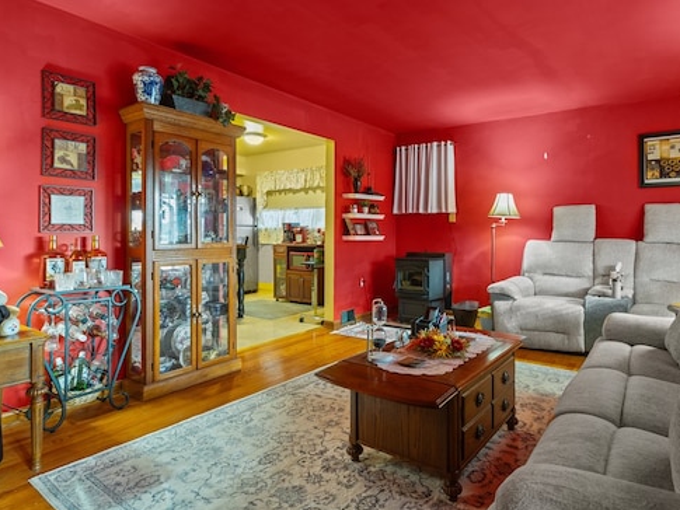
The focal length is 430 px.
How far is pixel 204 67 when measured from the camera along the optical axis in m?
3.54

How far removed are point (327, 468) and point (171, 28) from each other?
9.40 feet

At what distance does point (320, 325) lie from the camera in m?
5.17

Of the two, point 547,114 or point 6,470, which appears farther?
point 547,114

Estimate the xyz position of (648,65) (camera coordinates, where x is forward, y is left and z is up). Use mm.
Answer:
(3262, -2503, 1539)

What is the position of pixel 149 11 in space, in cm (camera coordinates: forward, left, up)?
(274, 117, 150)

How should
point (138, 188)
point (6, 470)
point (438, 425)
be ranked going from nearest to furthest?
point (438, 425)
point (6, 470)
point (138, 188)

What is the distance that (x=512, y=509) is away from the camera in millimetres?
852

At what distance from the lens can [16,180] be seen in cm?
266

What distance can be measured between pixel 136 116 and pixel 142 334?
1446 millimetres

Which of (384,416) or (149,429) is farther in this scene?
(149,429)

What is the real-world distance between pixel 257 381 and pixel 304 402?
1.94 feet

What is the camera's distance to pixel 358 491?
1878 mm

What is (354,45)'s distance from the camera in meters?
3.11

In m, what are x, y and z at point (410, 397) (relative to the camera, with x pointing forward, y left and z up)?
(1.70, -0.28, -0.56)

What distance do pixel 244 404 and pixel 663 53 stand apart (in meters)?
3.95

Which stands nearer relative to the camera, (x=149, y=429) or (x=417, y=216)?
(x=149, y=429)

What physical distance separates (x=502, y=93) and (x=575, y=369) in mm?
2634

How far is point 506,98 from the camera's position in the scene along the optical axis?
425 cm

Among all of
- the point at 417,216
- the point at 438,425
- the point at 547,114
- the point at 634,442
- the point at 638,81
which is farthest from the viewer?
the point at 417,216

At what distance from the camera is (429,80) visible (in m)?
3.78

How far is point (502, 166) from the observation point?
5093 millimetres

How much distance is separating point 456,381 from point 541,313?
96.5 inches
